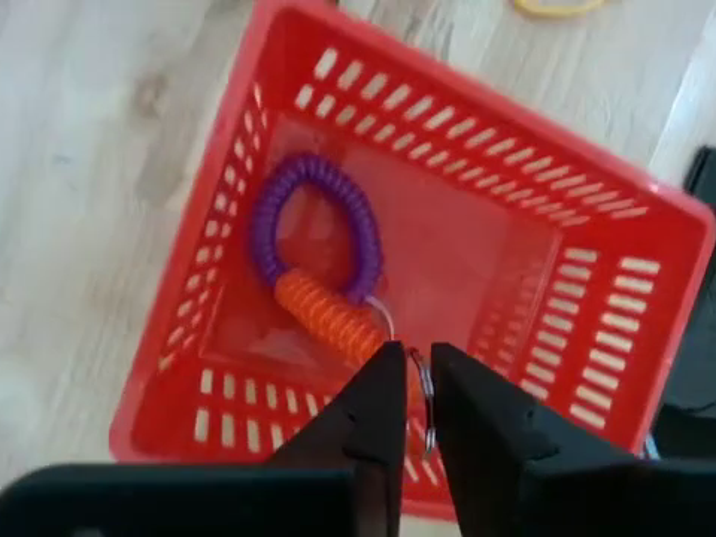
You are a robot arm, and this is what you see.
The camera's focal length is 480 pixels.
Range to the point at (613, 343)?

0.157 metres

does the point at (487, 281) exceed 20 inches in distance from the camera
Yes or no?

No

